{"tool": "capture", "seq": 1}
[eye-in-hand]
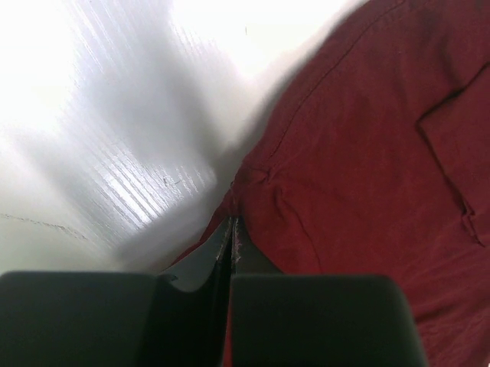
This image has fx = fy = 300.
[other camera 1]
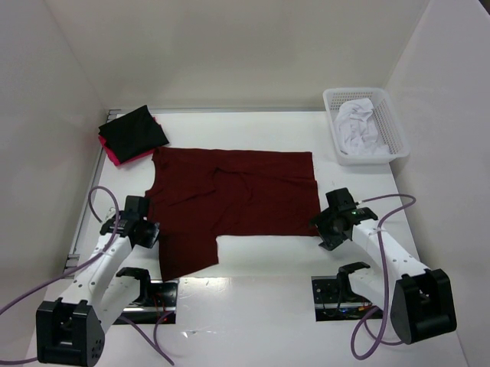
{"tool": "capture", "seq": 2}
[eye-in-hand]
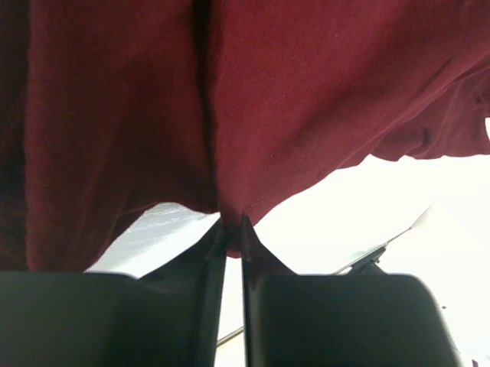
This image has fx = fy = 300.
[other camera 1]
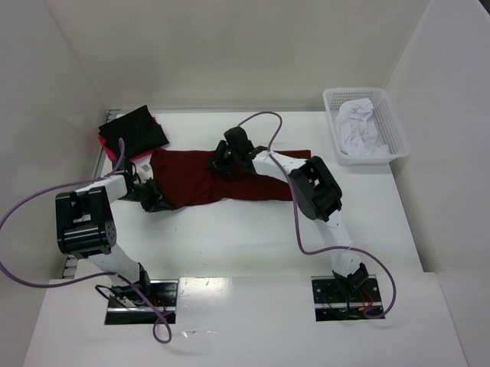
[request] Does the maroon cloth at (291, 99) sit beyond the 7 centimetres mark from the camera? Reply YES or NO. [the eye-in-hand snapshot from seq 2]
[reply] YES
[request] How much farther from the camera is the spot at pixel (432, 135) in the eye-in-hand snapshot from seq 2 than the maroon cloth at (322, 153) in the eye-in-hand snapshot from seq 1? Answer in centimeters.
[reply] 7.6 centimetres
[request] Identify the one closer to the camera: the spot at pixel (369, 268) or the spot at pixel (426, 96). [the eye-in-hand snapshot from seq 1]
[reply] the spot at pixel (426, 96)
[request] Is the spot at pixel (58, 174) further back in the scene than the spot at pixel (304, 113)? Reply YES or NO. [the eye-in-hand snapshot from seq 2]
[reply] NO
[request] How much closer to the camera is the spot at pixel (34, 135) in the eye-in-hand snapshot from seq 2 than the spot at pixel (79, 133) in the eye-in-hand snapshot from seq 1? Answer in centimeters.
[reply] 4.9 centimetres
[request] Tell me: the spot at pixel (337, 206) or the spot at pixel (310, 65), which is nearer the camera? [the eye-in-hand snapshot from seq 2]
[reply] the spot at pixel (310, 65)
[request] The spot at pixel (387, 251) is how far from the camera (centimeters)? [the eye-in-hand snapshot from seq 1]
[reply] 23.7 centimetres
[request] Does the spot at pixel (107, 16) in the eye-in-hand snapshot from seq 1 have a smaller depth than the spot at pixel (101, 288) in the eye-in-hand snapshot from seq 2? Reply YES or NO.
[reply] NO
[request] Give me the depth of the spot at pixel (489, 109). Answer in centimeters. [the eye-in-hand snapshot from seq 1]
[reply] 18.5 centimetres
